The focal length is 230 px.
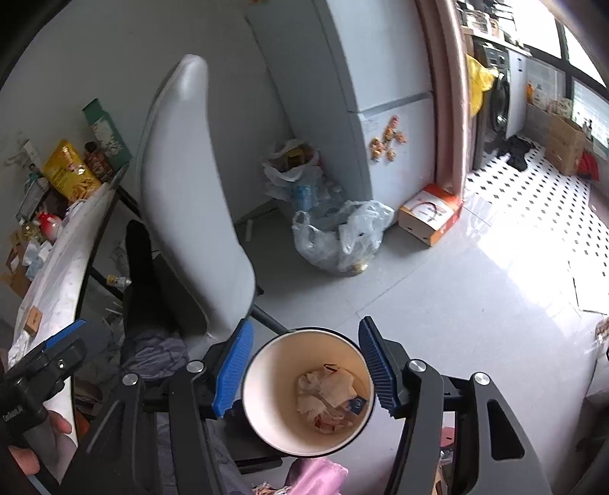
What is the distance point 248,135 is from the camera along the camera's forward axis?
37.93 inches

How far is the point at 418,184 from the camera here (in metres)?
0.932

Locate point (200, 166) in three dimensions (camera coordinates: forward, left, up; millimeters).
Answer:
(307, 156, 142)

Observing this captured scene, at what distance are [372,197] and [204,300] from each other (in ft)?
2.273

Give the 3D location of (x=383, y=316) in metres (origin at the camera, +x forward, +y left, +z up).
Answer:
(0.791, -0.284, -0.197)

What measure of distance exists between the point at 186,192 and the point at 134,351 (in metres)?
0.295

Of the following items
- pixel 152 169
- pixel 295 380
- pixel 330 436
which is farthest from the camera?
pixel 295 380

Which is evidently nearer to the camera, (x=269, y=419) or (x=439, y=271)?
(x=269, y=419)

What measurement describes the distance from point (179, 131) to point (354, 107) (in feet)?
1.817

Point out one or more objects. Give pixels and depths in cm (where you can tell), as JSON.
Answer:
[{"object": "trash", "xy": [331, 396], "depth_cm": 50.0}, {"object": "carton", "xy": [430, 215], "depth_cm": 86.2}, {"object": "white table", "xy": [61, 282]}, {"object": "fridge", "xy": [373, 95], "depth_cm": 56.5}]

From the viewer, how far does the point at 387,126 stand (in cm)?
66.3

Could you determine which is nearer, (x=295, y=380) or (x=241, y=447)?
(x=295, y=380)

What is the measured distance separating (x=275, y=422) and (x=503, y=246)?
110.5cm

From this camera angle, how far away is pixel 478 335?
62.6cm

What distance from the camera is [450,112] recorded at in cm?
65.9

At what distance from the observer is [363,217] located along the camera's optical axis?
76.8 centimetres

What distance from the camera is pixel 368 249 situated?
33.42 inches

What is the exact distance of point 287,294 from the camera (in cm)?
95.9
